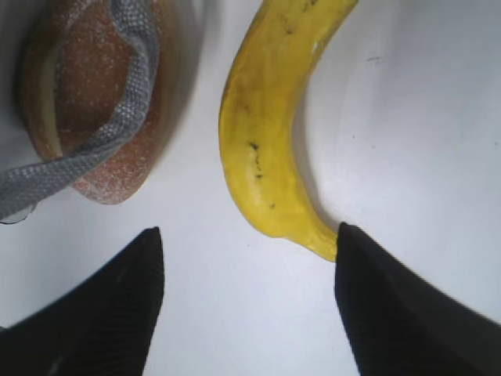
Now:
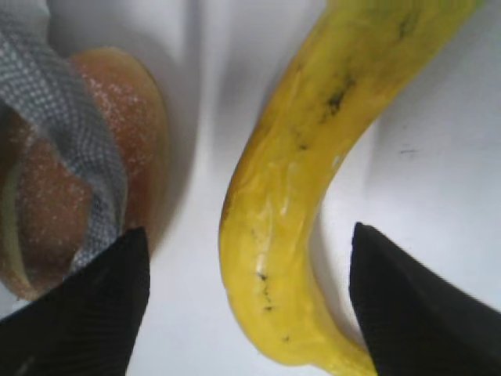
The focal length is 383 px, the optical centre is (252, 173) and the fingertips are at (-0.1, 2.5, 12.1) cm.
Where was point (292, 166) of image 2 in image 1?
[280, 49]
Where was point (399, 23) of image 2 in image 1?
out of view
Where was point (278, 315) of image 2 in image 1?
[266, 183]
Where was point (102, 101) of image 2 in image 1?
out of view
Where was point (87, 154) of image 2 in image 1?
[130, 19]
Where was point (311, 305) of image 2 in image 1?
[293, 178]
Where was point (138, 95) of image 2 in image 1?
out of view
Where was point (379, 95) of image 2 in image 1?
out of view
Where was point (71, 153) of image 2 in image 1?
[119, 15]
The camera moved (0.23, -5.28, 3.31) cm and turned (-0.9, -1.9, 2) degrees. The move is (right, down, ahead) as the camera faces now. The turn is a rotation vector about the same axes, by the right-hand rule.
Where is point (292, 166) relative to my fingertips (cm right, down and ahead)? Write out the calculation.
Match in image 1: (280, 49)
Lens distortion: small
Corrected for the turn = (280, 49) rotated by (0.9, 1.9, -2) degrees = (288, 41)
Parallax in y = 41 - 166 = -125 px
Pixels from centre = 41 - 173 = -132 px
Depth = (focal length * move down - pixels from centre * move ahead) / parallax = (383 * (-5.28) - (-132) * 3.31) / (-125) = (-2022.24 - (-436.92)) / (-125) = -1585.32 / (-125) = 12.7 cm
Right of the camera = (x - centre x) * depth / focal length = (292 - 252) * 12.7 / 383 = 1.3 cm
Down from the camera = (y - centre y) * depth / focal length = (166 - 173) * 12.7 / 383 = -0.2 cm
From the fingertips = (right, down, depth) - fingertips = (1.3, -0.2, 12.7) - (-0.1, 2.5, 12.1) = (1.4, -2.7, 0.6) cm
Is that point where the fingertips would close? no
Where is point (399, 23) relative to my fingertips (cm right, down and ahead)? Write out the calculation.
Match in image 1: out of view, so can't triangulate
Estimated depth ≈ 10.8 cm
Right of the camera = (x - centre x) * depth / focal length = (399 - 252) * 10.8 / 383 = 4.1 cm
Down from the camera = (y - centre y) * depth / focal length = (23 - 173) * 10.8 / 383 = -4.2 cm
From the fingertips = (right, down, depth) - fingertips = (4.1, -4.2, 10.8) - (-0.1, 2.5, 12.1) = (4.2, -6.7, -1.3) cm
Is that point where the fingertips would close? no
